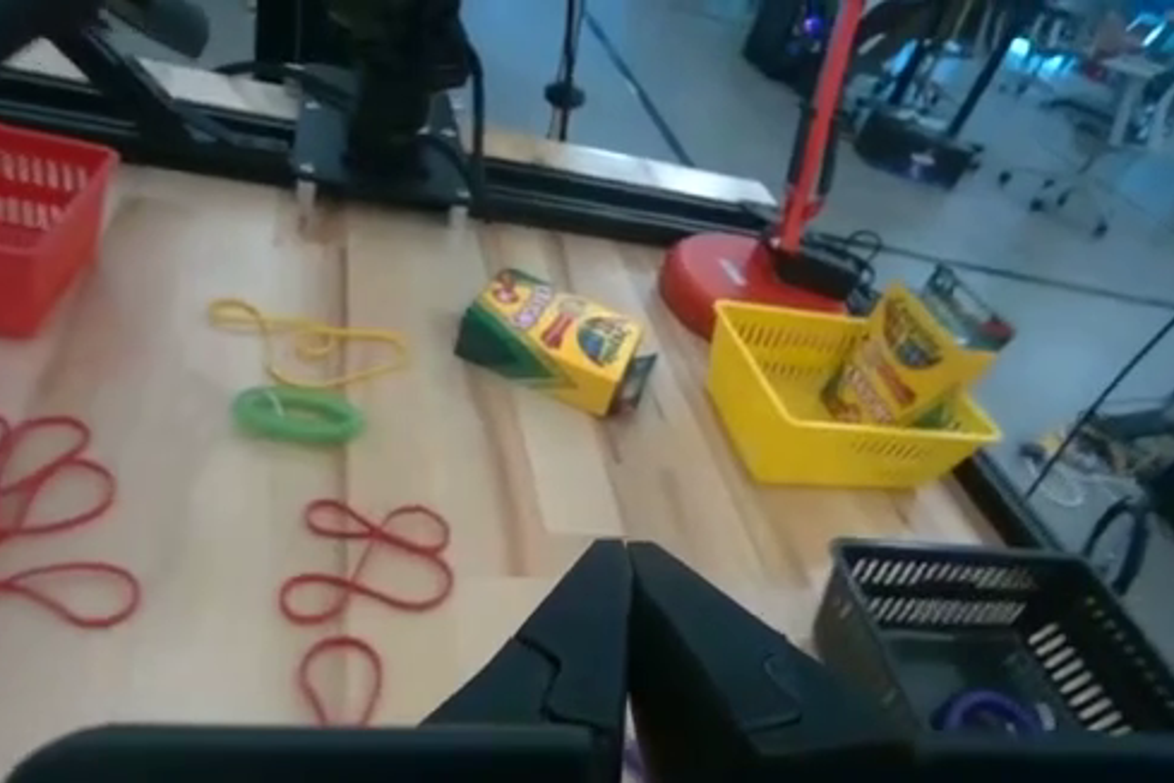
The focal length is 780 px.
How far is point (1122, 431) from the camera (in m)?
2.484
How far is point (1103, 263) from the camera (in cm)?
382.9
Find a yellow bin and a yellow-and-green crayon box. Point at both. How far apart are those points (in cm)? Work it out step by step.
Yellow bin: at (779, 347), depth ≈ 50.4 cm
Yellow-and-green crayon box: at (538, 335), depth ≈ 44.8 cm
Difference in the image plane ≈ 15.4 cm
Depth difference = 50.4 − 44.8 = 5.6 cm
Distance = √(difference in the image plane² + depth difference²) = √(15.4² + 5.6²) = 16.4 cm
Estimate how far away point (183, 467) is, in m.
0.343
